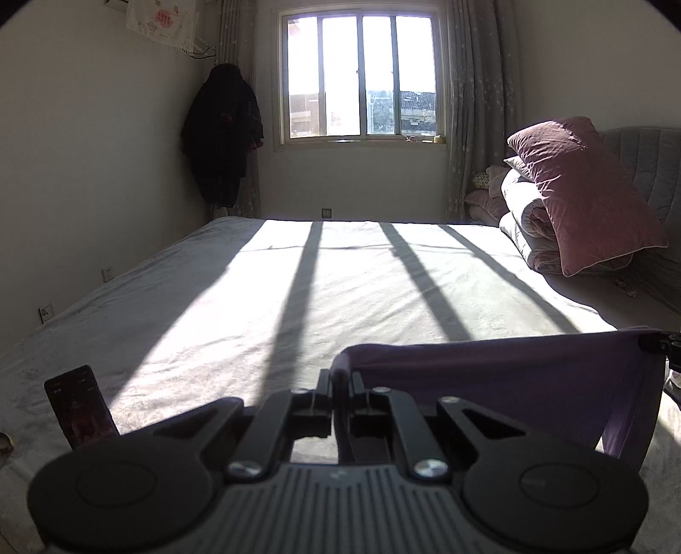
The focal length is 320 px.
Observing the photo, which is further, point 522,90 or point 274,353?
point 522,90

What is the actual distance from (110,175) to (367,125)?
6.812 feet

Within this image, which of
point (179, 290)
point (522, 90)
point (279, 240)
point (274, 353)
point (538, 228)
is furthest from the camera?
point (522, 90)

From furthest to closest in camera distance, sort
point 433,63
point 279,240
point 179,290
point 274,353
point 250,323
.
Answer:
point 433,63
point 279,240
point 179,290
point 250,323
point 274,353

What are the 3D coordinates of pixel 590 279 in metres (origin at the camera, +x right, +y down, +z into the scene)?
(0.898, -0.074, 0.875)

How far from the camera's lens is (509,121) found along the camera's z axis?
202.9 cm

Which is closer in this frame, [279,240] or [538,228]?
[538,228]

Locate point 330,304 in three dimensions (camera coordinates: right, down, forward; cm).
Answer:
(-1.9, 0.9, 78.7)

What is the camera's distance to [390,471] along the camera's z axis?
5.9 cm

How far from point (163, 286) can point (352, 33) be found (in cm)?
274.0

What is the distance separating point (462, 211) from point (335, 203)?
1.081 m

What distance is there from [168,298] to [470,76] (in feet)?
8.430

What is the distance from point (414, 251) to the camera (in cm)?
117.5

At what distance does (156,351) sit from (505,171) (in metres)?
2.231

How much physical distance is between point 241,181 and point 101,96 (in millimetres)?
1420

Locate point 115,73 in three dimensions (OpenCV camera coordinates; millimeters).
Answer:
(-1342, -1361, 1172)

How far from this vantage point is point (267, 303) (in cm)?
79.1

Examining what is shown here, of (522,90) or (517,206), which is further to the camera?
(522,90)

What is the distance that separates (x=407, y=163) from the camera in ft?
8.079

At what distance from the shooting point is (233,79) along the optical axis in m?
2.046

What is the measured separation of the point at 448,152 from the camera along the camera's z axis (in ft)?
7.571

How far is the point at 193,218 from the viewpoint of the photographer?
2299mm

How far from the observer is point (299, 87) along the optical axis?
2.398m
